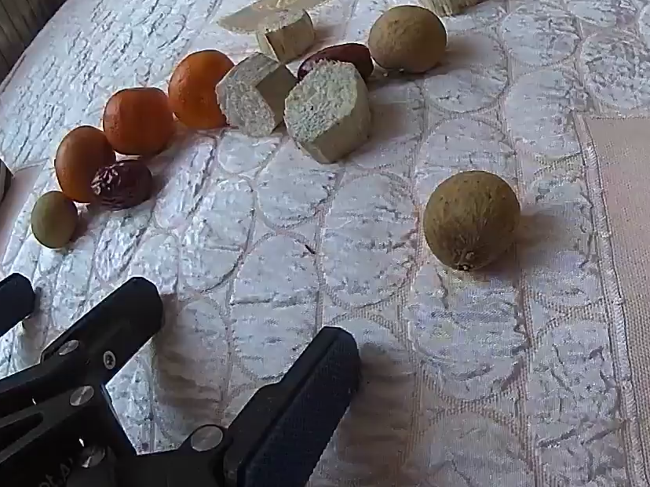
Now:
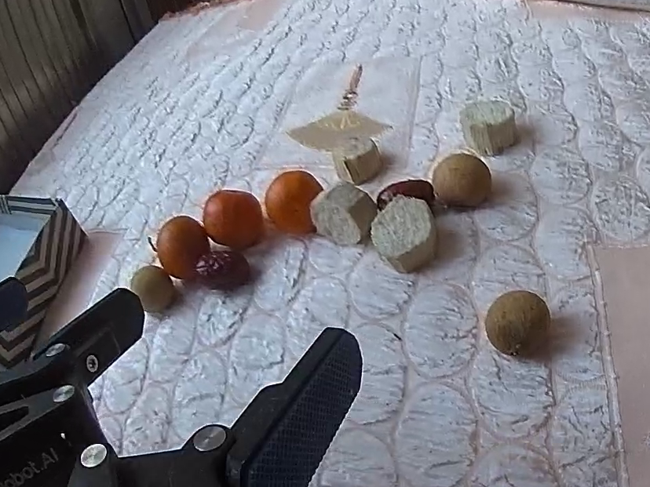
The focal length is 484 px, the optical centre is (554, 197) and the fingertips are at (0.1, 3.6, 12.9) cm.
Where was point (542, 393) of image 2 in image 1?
[509, 328]
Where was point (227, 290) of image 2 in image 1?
[128, 209]
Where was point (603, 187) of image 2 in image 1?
[596, 43]
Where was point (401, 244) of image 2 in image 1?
[319, 122]
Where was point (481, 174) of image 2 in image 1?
[432, 29]
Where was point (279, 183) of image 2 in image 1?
[183, 67]
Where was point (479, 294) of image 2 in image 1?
[422, 184]
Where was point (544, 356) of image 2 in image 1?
[511, 269]
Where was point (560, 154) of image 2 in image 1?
[539, 9]
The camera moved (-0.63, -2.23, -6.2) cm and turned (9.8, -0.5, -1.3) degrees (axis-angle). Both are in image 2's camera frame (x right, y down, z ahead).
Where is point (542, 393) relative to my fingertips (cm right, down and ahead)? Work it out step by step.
In image 1: (509, 328)
Lens distortion: small
With the camera's turn undone = (509, 328) rotated by (-9.8, 0.5, 1.3) degrees = (506, 421)
Disparity in x = 506 - 542 = -36 px
Pixels from centre = 506 - 554 = -48 px
Depth = (focal length * move right - pixels from centre * move ahead) / disparity = (484 * (-0.63) - (-48) * (-6.2)) / (-36) = (-304.92 - 297.6) / (-36) = -602.52 / (-36) = 16.7 cm
Right of the camera ≈ -0.5 cm
Down from the camera ≈ 7.2 cm
Offset = (right, down, depth) - fingertips = (-0.5, 7.2, 16.7) - (0.1, 3.6, 12.9) = (-0.6, 3.6, 3.8) cm
Is that point where the fingertips would close? no
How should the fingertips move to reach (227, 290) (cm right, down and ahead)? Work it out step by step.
In image 1: (128, 209)
Lens distortion: too large to triangulate
Estimated depth ≈ 19.9 cm
Right of the camera ≈ -16.4 cm
Down from the camera ≈ 4.7 cm
Offset = (right, down, depth) - fingertips = (-16.4, 4.7, 19.9) - (0.1, 3.6, 12.9) = (-16.5, 1.1, 7.0) cm
Is that point where the fingertips would close? no
